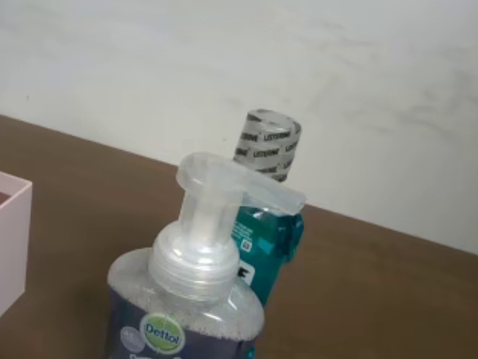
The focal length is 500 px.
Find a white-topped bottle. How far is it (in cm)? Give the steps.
Position in the image: (188, 316)
Edge pixels: (110, 269), (260, 328)
Apparent size = sqrt((260 - 110)^2 + (328 - 269)^2) = 161 px
Physical size: about 8.0 cm
Distance from the camera = focal length * physical size / apparent size = 500 * 8.0 / 161 = 24.8 cm
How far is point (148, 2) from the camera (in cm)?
56.4
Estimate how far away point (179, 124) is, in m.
0.617
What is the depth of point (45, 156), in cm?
58.4
